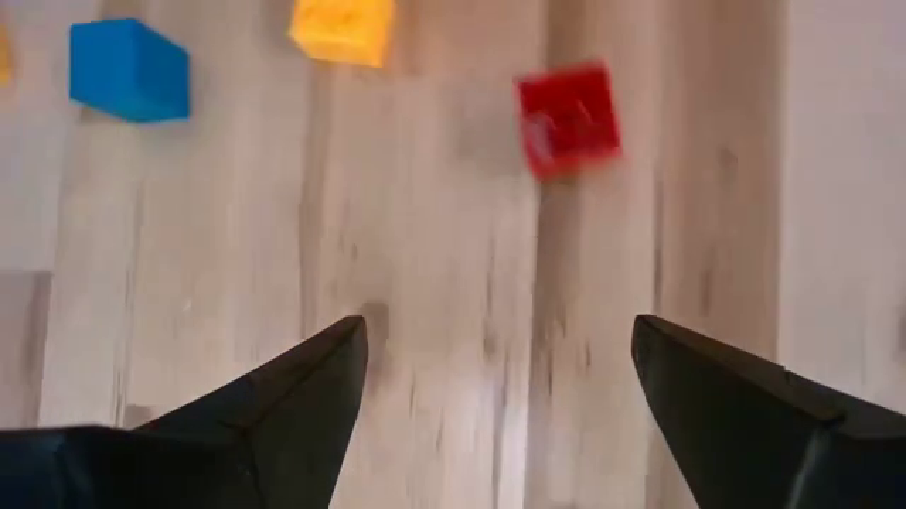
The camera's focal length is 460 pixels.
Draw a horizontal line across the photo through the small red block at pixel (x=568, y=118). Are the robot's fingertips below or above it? below
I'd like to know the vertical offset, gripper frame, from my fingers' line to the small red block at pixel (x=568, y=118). up by 4.4 cm
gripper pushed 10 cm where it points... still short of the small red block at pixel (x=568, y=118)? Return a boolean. false
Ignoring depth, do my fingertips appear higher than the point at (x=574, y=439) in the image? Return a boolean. true
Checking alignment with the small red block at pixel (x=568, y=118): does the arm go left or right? right
